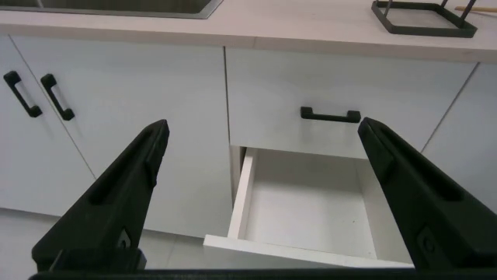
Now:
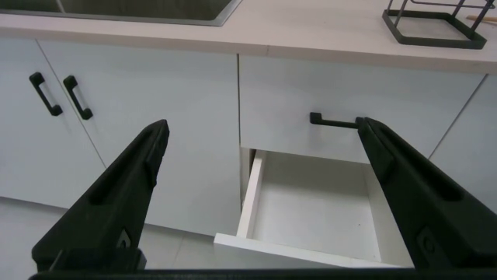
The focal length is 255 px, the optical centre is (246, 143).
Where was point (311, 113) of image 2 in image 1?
[302, 108]
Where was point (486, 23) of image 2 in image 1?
[475, 13]
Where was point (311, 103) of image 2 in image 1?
[302, 98]
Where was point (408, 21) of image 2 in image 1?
[397, 12]
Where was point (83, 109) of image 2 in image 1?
[64, 109]
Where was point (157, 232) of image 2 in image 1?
[148, 237]
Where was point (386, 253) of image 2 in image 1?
[381, 249]
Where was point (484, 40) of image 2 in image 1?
[475, 29]
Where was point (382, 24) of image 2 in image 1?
[371, 15]
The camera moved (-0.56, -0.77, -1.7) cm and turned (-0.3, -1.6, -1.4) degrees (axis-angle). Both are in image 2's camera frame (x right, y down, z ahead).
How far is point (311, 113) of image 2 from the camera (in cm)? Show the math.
Match in image 1: (302, 108)
Lens distortion: small
With the camera's turn undone = (302, 108) rotated by (0.3, 1.6, 1.4) degrees = (310, 108)
Shift in y = 108 − 113 = -5 px, too small to triangulate
Depth by eye ≈ 46.5 cm
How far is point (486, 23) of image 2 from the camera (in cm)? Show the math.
Match in image 1: (475, 13)
Lens distortion: small
With the camera's turn undone = (475, 13) rotated by (0.3, 1.6, 1.4) degrees = (492, 14)
Shift in y = 14 − 23 = -9 px, too small to triangulate
Depth by eye ≈ 47.5 cm
